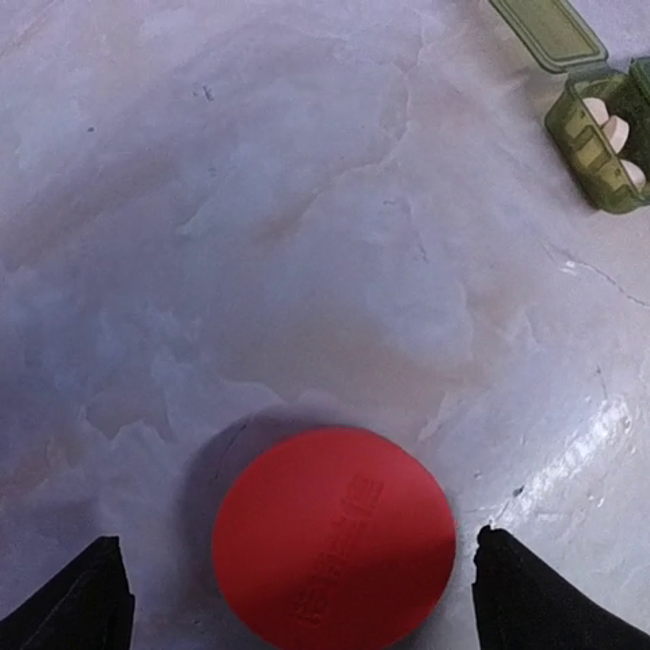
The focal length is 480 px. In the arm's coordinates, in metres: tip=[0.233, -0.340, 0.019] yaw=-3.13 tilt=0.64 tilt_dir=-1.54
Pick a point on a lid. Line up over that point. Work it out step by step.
Lid: at (335, 538)
Where the gripper would land: (301, 562)
Error right in the image ≈ 0.007 m
Error up in the image ≈ 0.007 m
Image right, in the arm's axes = (cos(yaw), sin(yaw)) = (cos(-3.13), sin(-3.13)) = (-1.000, -0.012)
Image up, in the arm's axes = (-sin(yaw), cos(yaw)) = (0.012, -1.000)
Move = error right · image right + error up · image up = 0.007 · (-1.000, -0.012) + 0.007 · (0.012, -1.000) = (-0.007, -0.007) m
Target = tip + move = (0.233, -0.340) + (-0.007, -0.007) = (0.226, -0.347) m
Distance to move = √((-0.007)² + (-0.007)²) = 0.010 m
Lined up before moving (within 0.02 m)? 0.010 < 0.02, so yes
